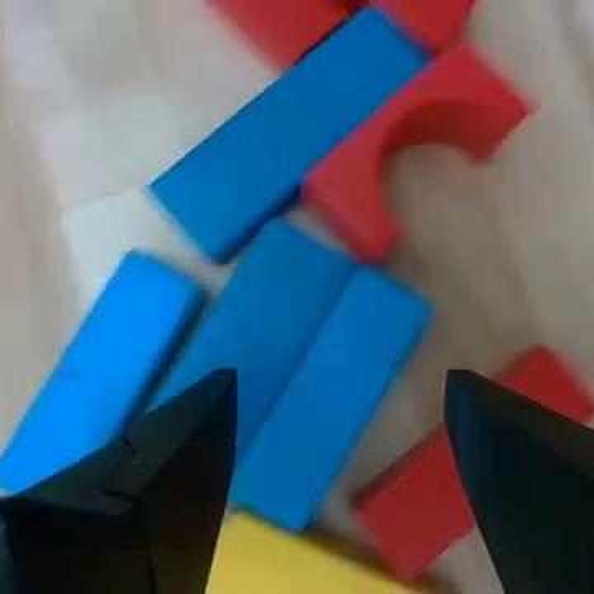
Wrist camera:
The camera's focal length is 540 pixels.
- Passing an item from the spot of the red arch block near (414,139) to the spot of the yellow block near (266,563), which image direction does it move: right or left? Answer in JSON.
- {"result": "left"}
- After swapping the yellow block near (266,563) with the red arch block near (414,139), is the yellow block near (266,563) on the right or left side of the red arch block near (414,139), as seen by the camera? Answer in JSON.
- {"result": "right"}
